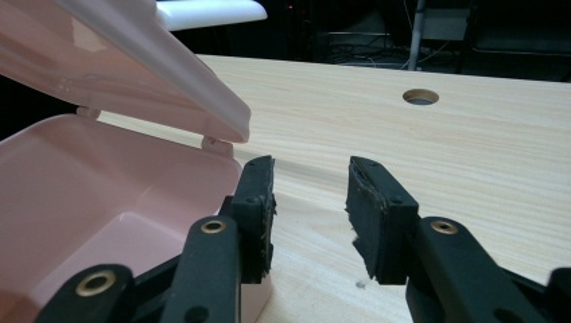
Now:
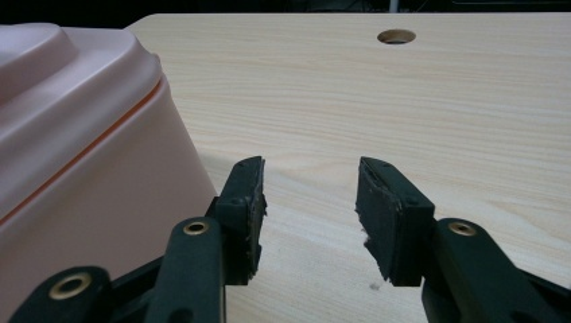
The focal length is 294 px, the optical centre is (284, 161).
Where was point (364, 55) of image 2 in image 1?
[390, 114]
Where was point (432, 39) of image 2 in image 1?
[455, 102]
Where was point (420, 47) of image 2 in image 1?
[444, 110]
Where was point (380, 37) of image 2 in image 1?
[405, 95]
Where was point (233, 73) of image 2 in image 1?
[269, 122]
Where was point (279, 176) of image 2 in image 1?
[313, 232]
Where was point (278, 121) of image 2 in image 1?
[311, 176]
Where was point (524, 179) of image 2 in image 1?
[541, 256]
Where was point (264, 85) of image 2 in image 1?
[298, 137]
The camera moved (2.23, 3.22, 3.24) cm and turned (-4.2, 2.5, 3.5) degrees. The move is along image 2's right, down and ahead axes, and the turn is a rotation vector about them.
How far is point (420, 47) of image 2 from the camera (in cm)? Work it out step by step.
In image 1: (444, 110)
Lens distortion: small
With the camera's turn undone = (444, 110) rotated by (4.2, -2.5, -3.5) degrees = (426, 80)
Parallax in y = 80 - 47 = 33 px
Pixels from centre = 80 - 161 = -81 px
Depth = (focal length * move down - pixels from centre * move ahead) / parallax = (294 * 3.22 - (-81) * 3.24) / 33 = (946.68 - (-262.44)) / 33 = 1209.12 / 33 = 36.6 cm
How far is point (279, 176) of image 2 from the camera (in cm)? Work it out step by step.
In image 1: (313, 232)
Lens distortion: small
With the camera's turn undone = (313, 232) rotated by (4.2, -2.5, -3.5) degrees = (303, 208)
Parallax in y = 208 - 176 = 32 px
Pixels from centre = 208 - 161 = 47 px
Depth = (focal length * move down - pixels from centre * move ahead) / parallax = (294 * 3.22 - 47 * 3.24) / 32 = (946.68 - 152.28) / 32 = 794.4 / 32 = 24.8 cm
